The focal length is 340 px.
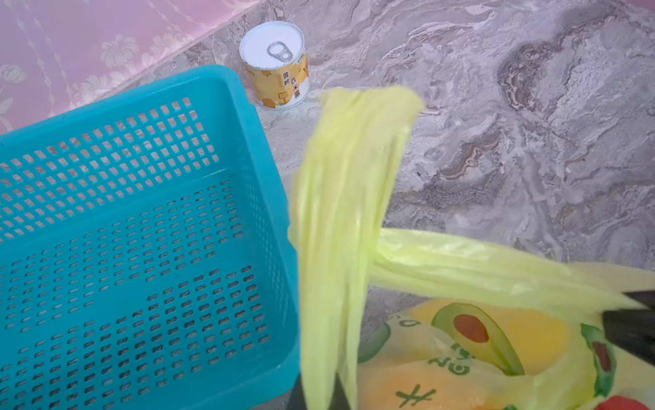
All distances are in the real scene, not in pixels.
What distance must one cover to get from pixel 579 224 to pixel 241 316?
32.3cm

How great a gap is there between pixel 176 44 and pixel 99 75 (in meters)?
0.112

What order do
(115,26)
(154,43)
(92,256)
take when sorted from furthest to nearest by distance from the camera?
(154,43) → (115,26) → (92,256)

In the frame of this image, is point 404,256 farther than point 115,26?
No

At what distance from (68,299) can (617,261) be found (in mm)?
509

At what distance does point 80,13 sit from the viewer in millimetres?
398

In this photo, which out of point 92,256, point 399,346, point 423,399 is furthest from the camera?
point 92,256

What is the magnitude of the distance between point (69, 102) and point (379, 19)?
44.4 centimetres

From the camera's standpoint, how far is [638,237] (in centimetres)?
31.4

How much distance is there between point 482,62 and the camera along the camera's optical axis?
423 millimetres

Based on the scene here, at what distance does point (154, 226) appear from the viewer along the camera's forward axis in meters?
0.354

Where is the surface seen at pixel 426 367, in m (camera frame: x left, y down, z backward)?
(-0.055, 0.084, -0.193)

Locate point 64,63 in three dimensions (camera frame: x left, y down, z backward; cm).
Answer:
(33.9, -17.0, -42.0)

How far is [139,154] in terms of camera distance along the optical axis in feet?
1.092

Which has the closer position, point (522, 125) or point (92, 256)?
point (92, 256)

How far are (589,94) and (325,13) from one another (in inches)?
13.80

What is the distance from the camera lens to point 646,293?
4.47 inches

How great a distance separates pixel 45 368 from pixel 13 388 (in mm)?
28

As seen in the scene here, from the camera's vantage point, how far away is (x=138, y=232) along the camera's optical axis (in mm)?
352

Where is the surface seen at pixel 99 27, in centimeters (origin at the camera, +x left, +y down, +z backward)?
(29.3, -21.3, -42.0)

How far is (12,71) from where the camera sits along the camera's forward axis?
1.282 feet

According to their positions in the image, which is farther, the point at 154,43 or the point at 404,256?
the point at 154,43

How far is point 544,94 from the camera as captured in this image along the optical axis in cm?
39.4
